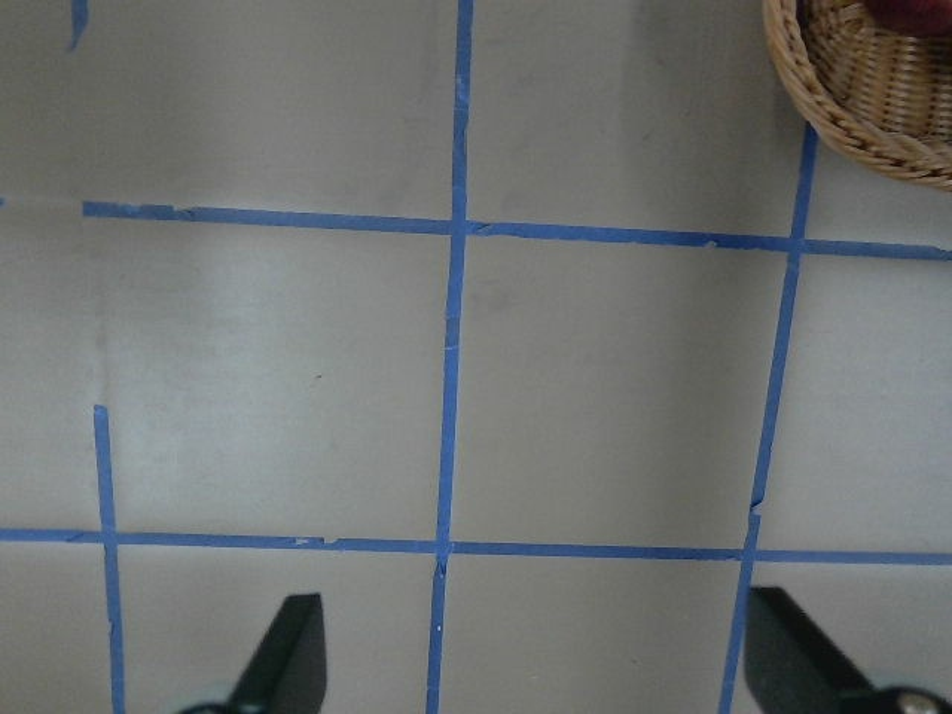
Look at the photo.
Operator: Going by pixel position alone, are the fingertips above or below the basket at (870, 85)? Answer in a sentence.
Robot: In the camera image, the fingertips are below the basket at (870, 85).
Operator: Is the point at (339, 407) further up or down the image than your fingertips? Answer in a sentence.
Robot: In the image, the point at (339, 407) appears further up.
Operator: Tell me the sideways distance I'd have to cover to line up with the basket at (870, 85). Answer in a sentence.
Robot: The sideways correction needed to align the end effector with the basket is 241 millimeters to the right.
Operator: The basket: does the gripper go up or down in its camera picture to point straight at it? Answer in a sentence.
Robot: In the gripper's camera frame, the direction toward the basket is up.
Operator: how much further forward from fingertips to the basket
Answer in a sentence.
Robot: The approach-axis offset between the TCP and the basket is 314 millimeters.
